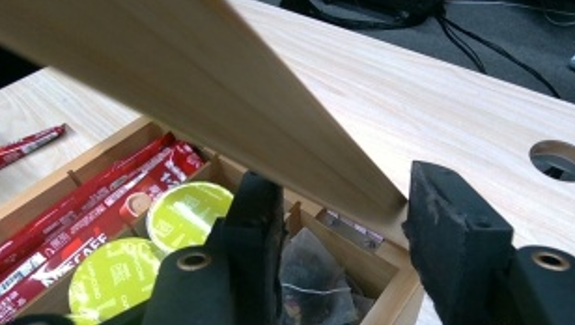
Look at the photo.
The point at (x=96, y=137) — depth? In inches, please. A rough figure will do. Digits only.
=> 16
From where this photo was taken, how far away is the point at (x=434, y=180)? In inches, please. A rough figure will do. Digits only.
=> 3
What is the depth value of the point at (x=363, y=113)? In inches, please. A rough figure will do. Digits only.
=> 16
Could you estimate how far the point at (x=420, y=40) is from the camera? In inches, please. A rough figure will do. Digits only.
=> 66
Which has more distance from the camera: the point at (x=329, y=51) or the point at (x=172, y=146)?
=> point at (x=329, y=51)
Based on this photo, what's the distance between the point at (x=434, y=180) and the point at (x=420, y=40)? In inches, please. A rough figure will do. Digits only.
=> 69
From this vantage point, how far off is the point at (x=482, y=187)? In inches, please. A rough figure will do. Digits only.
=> 13
